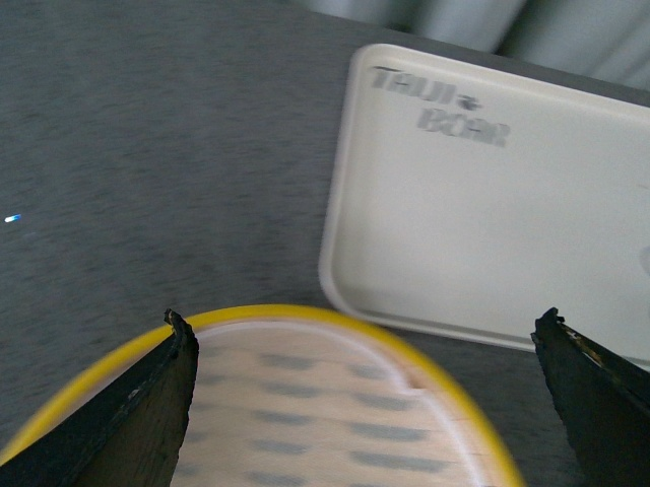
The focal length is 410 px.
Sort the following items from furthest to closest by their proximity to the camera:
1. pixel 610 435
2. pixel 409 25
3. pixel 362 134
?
pixel 409 25, pixel 362 134, pixel 610 435

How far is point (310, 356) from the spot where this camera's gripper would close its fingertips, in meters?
0.114

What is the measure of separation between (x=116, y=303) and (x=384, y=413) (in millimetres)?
168

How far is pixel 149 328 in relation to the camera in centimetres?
23.8

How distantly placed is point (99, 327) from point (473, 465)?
0.212m

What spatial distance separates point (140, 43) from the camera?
35.6 centimetres

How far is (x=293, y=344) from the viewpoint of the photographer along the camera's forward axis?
207 mm

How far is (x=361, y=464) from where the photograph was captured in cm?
19.9

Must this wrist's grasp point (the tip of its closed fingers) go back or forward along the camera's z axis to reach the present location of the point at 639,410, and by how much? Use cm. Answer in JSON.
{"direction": "back", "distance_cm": 3.1}

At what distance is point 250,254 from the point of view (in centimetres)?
26.9

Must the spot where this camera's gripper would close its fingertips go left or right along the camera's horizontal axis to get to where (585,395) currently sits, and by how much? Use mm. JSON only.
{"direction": "right", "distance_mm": 45}

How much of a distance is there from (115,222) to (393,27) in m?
0.341

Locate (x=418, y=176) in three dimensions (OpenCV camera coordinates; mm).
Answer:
(78, -60, 332)

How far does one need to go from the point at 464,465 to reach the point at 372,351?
0.067 m

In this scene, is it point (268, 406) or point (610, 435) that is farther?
point (268, 406)

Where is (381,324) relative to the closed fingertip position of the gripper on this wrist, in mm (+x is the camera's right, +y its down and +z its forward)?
(27, 26, 156)

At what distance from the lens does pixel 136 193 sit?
11.06 inches

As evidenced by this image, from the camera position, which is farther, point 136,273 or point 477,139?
point 477,139

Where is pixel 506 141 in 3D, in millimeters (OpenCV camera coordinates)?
(171, -102, 380)

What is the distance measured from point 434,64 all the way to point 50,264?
1.218 ft

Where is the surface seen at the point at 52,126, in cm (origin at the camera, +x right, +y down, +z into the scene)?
(-20.1, -9.1, 29.7)

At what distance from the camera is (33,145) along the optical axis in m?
0.285

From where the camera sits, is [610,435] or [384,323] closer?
[610,435]

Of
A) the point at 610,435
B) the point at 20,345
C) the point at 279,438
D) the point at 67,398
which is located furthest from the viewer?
the point at 20,345

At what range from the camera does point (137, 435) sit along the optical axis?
0.246 ft

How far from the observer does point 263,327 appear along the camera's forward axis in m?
0.198

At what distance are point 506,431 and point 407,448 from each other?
7.3 cm
